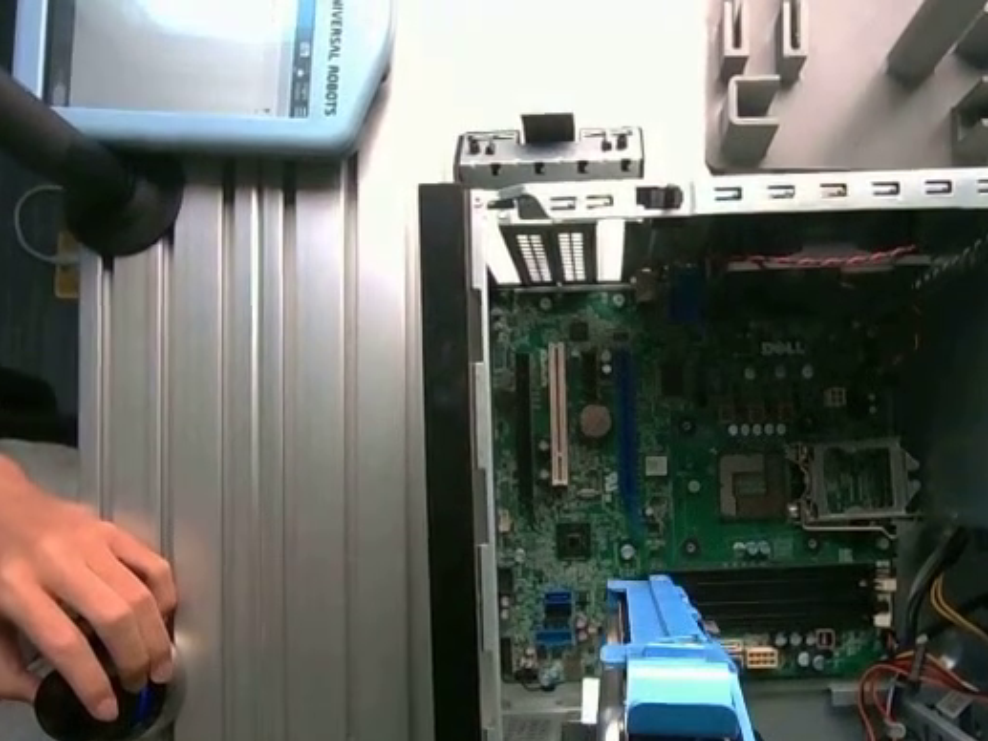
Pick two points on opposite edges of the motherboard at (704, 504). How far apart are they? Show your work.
True span ≈ 20.3 cm
Endpoints: (699, 291), (708, 627)
Span in pixels = √((708 - 699)² + (627 - 291)²) = 336 px
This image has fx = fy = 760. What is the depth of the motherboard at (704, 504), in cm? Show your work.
Distance from the camera = focal length · true span / span in pixels = 760 · 20.3 / 336 = 45.9 cm
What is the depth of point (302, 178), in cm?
48.6
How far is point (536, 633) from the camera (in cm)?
45.9
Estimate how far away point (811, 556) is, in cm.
46.2
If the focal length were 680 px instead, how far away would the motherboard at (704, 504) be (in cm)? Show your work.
Distance from the camera = focal length · true span / span in pixels = 680 · 20.3 / 336 = 41.1 cm
